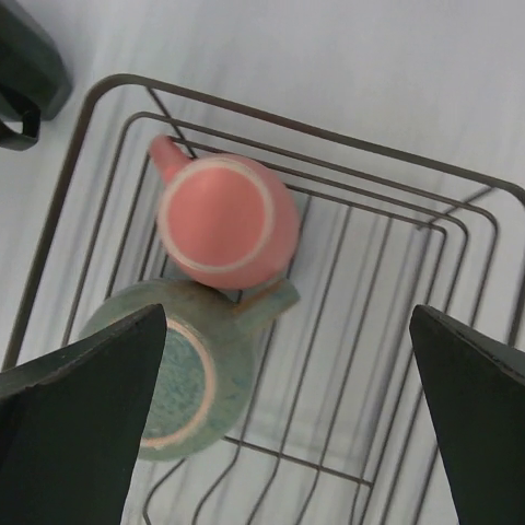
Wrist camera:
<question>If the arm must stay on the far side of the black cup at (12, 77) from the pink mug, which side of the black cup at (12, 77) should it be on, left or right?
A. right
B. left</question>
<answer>B</answer>
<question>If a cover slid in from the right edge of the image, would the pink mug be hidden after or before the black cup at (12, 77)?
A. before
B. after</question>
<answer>A</answer>
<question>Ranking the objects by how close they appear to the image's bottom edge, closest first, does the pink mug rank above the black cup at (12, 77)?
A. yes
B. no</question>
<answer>A</answer>
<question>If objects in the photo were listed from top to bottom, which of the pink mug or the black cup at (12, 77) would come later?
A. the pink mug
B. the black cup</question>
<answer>A</answer>
